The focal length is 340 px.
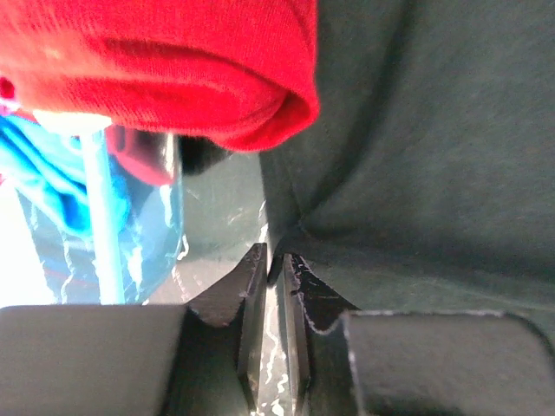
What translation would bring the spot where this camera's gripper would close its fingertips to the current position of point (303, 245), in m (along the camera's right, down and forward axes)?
(0.013, -0.003, 0.010)

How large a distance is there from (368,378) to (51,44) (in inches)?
3.04

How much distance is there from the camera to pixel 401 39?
119 mm

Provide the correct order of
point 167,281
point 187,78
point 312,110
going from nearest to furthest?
point 187,78 → point 312,110 → point 167,281

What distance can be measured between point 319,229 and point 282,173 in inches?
1.20

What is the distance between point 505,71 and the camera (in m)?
0.109

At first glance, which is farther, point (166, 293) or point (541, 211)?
point (166, 293)

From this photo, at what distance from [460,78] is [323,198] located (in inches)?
2.70

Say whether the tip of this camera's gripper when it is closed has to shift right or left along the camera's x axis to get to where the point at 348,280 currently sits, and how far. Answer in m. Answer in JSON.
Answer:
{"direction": "right", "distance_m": 0.034}

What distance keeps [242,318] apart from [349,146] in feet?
0.280

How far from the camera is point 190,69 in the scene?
0.236 ft

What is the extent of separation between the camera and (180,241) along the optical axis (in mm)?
191

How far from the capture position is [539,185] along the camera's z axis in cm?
11.3

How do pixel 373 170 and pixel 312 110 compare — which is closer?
pixel 312 110

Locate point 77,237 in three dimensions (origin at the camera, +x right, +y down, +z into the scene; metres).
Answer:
(-0.138, 0.018, 0.230)

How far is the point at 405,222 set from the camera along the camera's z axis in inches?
5.38

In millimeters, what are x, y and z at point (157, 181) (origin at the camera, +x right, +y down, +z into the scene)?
(-61, -15, 169)

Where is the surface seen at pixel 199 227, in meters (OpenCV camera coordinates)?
(-0.044, 0.009, 0.186)

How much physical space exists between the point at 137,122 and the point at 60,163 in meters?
0.124

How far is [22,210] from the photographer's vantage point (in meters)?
0.250

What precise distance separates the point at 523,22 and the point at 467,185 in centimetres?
5.3

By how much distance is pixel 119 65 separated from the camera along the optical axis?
6.6cm

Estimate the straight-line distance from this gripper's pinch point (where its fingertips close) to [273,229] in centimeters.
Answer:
1.9

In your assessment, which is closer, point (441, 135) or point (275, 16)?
point (275, 16)

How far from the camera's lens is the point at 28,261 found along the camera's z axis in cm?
27.7

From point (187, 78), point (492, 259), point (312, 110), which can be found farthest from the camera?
point (492, 259)

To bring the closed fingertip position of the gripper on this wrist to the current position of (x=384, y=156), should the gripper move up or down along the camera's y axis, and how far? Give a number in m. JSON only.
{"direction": "up", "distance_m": 0.041}
